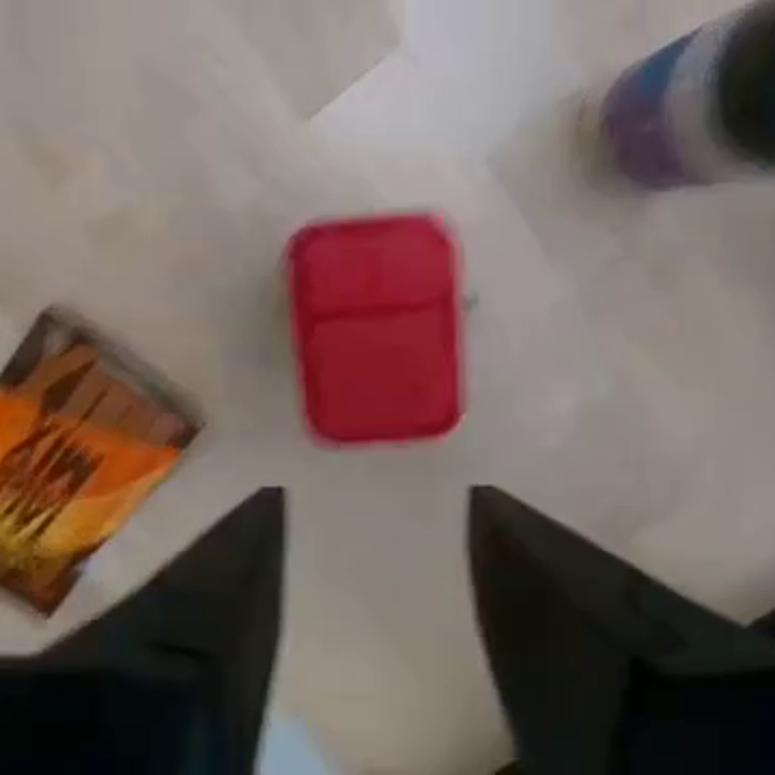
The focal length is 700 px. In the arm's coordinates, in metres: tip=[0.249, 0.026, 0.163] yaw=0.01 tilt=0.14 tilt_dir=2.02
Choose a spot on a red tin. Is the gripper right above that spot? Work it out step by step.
Red tin: pixel (375, 330)
Where the gripper would land: (368, 380)
Gap right in the image ≈ 0.002 m
Gap up in the image ≈ 0.015 m
Image right, in the arm's axes = (cos(yaw), sin(yaw)) = (cos(0.01), sin(0.01)) = (1.000, 0.010)
Image up, in the arm's axes = (-sin(yaw), cos(yaw)) = (-0.010, 1.000)
Move = gap right × image right + gap up × image up = 0.002 × (1.000, 0.010) + 0.015 × (-0.010, 1.000) = (0.002, 0.015) m
Target = tip + move = (0.249, 0.026) + (0.002, 0.015) = (0.251, 0.041) m
Distance to move = √(0.002² + 0.015²) = 0.015 m
Lined up (within 0.02 m)? 0.015 < 0.02, so yes
